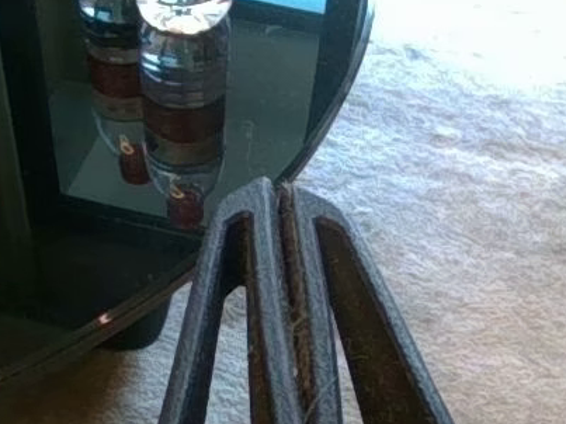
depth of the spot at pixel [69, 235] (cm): 47.5
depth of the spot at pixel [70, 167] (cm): 51.4
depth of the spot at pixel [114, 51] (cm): 59.8
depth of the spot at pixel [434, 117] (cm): 125.2
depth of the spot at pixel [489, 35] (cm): 138.6
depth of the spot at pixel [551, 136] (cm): 123.4
